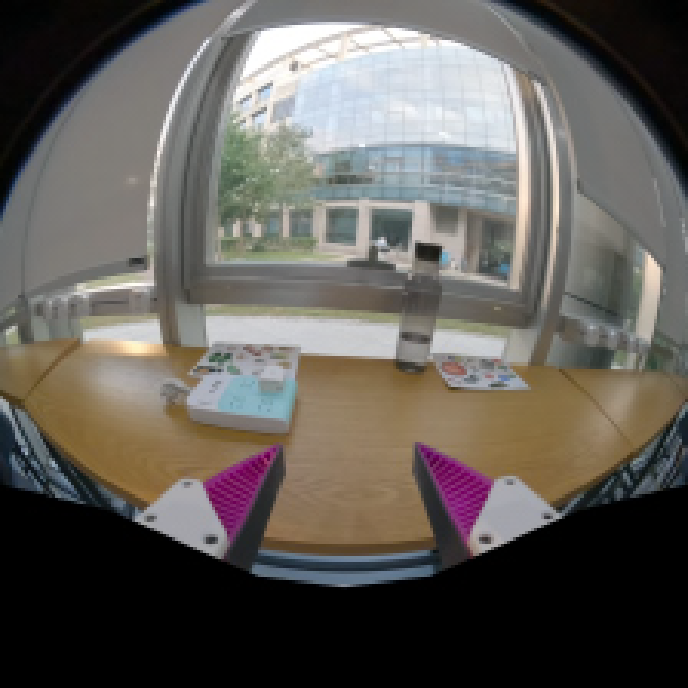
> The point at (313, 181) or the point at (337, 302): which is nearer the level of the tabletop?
The point at (337, 302).
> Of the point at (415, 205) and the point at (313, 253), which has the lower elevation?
The point at (313, 253).
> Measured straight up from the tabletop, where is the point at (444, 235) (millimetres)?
276 millimeters.
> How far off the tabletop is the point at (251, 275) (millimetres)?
150 millimeters.
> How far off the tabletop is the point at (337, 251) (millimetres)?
208 millimeters.
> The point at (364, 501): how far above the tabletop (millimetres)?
0 millimeters.
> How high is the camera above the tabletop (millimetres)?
254 millimeters.
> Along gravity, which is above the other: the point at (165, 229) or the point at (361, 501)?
The point at (165, 229).
